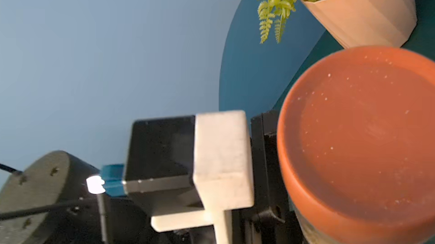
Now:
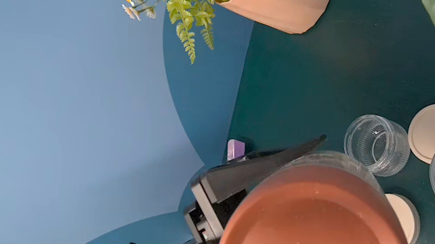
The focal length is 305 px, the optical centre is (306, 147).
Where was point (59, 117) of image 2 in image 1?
[111, 44]
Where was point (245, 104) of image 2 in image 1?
hidden
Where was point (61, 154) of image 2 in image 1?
[97, 79]
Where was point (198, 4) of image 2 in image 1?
out of view
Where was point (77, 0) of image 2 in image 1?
out of view
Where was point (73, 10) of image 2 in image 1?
out of view
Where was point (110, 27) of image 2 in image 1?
out of view
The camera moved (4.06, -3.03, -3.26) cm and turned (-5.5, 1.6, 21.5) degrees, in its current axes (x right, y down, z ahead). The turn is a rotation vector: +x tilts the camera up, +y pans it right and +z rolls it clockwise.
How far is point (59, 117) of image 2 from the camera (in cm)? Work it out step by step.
Match in image 1: (111, 44)
Lens distortion: small, but non-square pixels can throw off triangulation
Depth ≈ 59.7 cm
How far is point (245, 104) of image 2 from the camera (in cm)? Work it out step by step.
Match in image 1: hidden, so can't triangulate
Depth ≈ 76.1 cm
